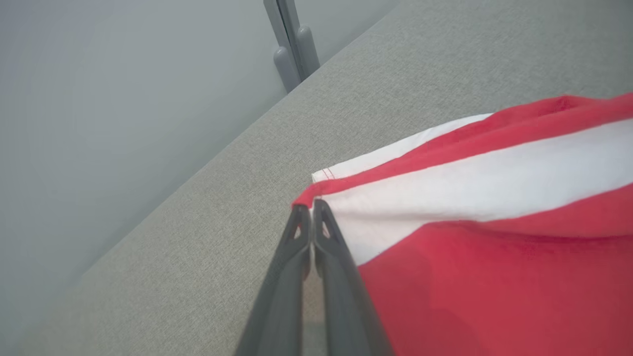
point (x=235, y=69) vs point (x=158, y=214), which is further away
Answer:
Point (x=235, y=69) is more distant.
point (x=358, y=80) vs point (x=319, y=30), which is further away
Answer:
Point (x=319, y=30) is more distant.
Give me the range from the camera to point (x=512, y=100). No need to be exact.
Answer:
The camera is 8 inches from point (x=512, y=100).
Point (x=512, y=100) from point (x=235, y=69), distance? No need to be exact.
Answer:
It's about 17 inches.
